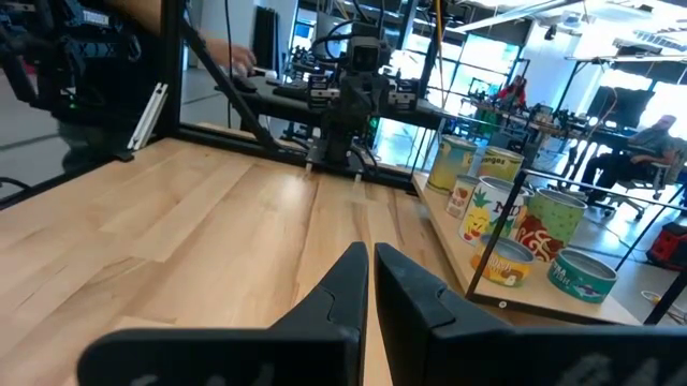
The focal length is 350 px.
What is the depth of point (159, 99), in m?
0.681
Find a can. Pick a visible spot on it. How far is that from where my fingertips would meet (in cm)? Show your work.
Where the fingertips would meet: pixel (373, 255), depth ≈ 10.9 cm
Can: pixel (454, 159), depth ≈ 61.9 cm
Forward = object depth − fingertip depth = 61.9 − 10.9 = 51.0 cm
Right of the fingertips ≈ 19.3 cm
Down from the fingertips ≈ -8.4 cm
Straight-line distance = √(forward² + right² + down²) = √(51.0² + 19.3² + (-8.4)²) = 55.2 cm
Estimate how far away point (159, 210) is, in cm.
45.8
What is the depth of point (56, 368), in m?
0.238
